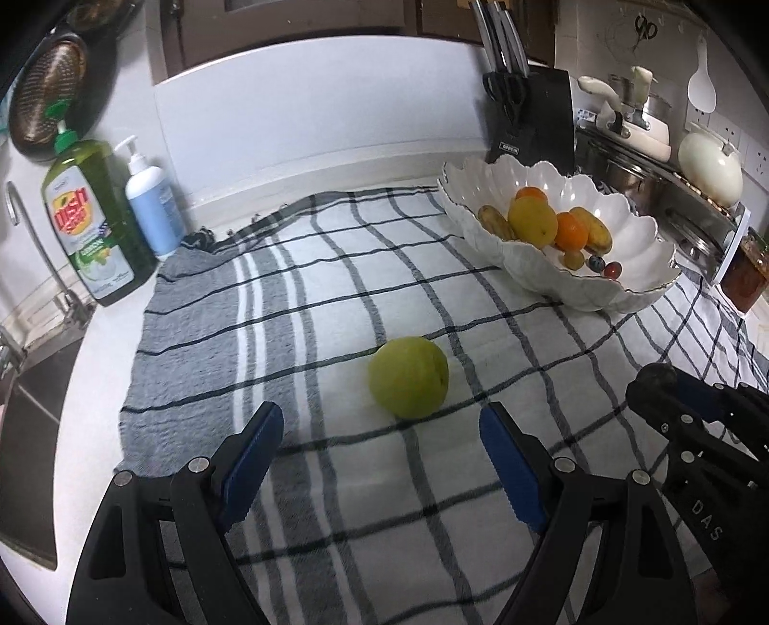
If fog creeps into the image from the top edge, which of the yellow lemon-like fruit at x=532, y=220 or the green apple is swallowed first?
the yellow lemon-like fruit
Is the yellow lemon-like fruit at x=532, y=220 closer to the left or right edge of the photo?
right
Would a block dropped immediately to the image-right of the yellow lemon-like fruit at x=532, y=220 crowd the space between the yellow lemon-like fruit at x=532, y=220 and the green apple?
no
